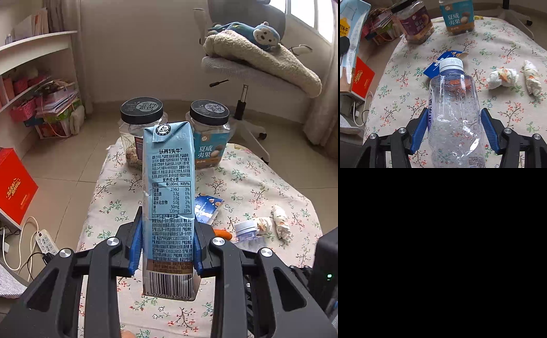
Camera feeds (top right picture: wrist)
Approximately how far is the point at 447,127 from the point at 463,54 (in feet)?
0.591

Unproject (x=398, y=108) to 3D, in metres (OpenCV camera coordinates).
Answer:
(-0.116, 0.060, 0.248)

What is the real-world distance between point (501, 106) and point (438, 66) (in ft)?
0.521

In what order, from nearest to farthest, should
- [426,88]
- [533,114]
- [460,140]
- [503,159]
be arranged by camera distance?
[503,159], [460,140], [533,114], [426,88]

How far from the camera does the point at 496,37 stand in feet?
0.851

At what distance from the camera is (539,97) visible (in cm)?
15.9

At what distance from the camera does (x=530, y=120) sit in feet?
0.479

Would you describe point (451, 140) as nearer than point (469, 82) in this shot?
Yes

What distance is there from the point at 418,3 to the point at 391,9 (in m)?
0.089

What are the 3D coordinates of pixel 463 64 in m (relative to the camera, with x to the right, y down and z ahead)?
(0.049, -0.050, 0.257)

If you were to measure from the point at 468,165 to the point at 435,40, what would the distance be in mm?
340

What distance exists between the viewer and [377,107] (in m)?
0.269

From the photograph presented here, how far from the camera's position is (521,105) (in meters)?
0.168

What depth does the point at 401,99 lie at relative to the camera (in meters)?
0.258

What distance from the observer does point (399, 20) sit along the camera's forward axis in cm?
27.1

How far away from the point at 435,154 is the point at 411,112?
6.21 inches

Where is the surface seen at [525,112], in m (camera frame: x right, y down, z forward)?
(0.159, 0.058, 0.157)

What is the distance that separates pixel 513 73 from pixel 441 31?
29.0cm

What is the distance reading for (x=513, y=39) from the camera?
0.821ft

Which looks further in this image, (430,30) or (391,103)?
(430,30)

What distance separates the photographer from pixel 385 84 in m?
0.301

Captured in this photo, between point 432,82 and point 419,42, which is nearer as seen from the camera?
point 432,82

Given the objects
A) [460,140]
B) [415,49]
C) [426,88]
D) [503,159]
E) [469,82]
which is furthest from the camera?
[415,49]
